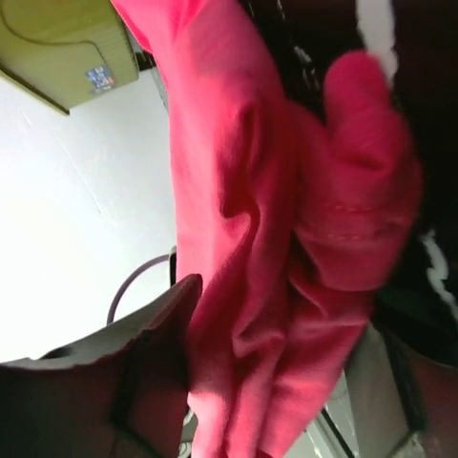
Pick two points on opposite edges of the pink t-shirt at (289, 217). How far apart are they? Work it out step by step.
True span ≈ 11.7 cm
Edges: (256, 28), (322, 405)
Span in pixels = √((322 - 256)² + (405 - 28)²) = 383 px
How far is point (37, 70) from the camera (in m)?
0.438
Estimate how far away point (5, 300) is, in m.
0.776
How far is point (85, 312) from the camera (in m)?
0.845
